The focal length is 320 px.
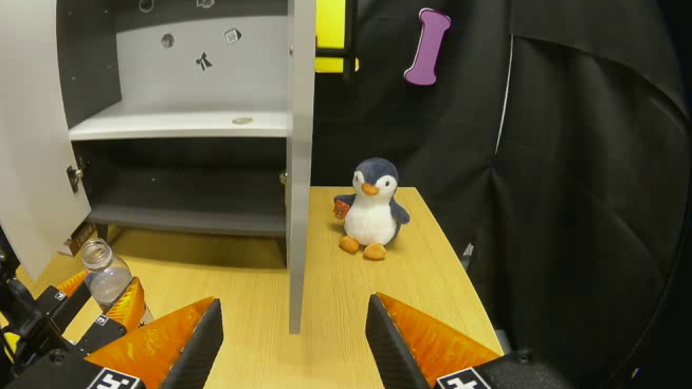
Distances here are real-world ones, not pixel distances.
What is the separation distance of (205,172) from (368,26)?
65.3 centimetres

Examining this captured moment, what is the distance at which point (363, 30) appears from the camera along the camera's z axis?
814mm

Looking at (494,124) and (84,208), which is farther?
(494,124)

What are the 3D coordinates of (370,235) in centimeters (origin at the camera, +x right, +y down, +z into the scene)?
(5.2, 9.3, 64.6)

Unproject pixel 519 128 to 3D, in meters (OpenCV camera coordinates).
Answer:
(0.615, -0.251, 0.956)

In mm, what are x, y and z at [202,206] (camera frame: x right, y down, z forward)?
(-251, 25, 528)

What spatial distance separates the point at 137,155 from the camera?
25.13 inches

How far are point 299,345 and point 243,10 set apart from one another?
0.680m

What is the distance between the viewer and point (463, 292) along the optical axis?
578 millimetres

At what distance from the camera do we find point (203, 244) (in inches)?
24.59

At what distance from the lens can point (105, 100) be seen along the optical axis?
0.494 m

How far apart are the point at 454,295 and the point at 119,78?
34.54 inches

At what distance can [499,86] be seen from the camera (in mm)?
943

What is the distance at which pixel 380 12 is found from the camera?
30.98 inches

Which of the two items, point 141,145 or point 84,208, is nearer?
point 84,208

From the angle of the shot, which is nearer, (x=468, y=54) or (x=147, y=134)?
(x=147, y=134)

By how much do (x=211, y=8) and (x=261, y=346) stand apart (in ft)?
2.273

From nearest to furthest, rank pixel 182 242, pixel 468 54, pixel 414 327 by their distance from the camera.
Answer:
pixel 414 327 → pixel 182 242 → pixel 468 54

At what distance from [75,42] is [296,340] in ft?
2.419

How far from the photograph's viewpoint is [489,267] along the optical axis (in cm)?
119.3

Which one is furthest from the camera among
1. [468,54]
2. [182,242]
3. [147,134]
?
[468,54]

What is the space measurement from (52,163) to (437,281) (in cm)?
77.1

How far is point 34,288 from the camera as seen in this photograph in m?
0.389
